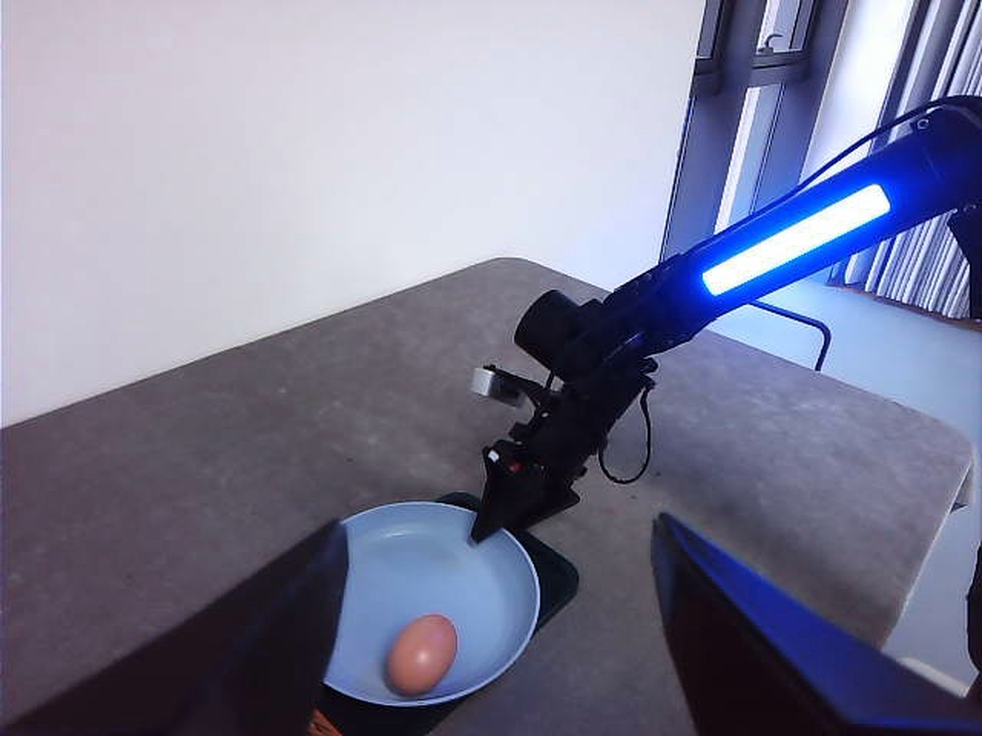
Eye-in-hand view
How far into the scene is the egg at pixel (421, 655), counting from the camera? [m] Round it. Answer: The depth is 0.50m.
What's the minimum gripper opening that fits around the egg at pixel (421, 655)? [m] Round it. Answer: About 0.04m, judging by the image.
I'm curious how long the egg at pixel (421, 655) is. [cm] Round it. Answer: Estimated 6cm.
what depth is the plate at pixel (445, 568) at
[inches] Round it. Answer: 24in from the camera.
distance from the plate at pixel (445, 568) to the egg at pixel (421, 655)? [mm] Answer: About 115mm apart.
